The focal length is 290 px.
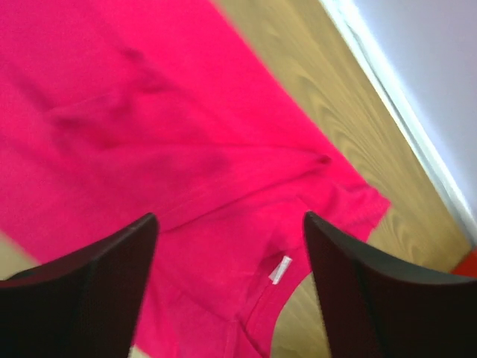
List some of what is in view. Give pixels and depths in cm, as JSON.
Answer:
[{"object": "small white label", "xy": [281, 269], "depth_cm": 27.0}]

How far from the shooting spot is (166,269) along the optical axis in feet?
0.813

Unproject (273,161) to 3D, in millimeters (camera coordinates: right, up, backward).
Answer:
(29, 17, -265)

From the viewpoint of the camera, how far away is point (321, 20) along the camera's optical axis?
284 mm

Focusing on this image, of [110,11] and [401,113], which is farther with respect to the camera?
[401,113]

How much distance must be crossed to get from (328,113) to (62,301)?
269 mm

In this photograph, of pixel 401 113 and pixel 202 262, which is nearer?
pixel 202 262

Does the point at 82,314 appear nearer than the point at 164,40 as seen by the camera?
Yes

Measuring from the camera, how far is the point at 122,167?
9.31 inches

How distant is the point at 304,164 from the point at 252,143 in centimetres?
5.2

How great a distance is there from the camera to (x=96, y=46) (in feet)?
0.773

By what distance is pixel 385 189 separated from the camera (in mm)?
300

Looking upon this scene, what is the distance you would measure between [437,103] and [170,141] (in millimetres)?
263

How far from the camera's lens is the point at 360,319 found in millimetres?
79

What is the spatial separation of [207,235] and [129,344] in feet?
0.474

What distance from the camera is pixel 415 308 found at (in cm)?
5.3

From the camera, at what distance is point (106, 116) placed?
237 millimetres

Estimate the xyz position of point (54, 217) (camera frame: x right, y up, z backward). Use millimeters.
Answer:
(-148, -29, -231)
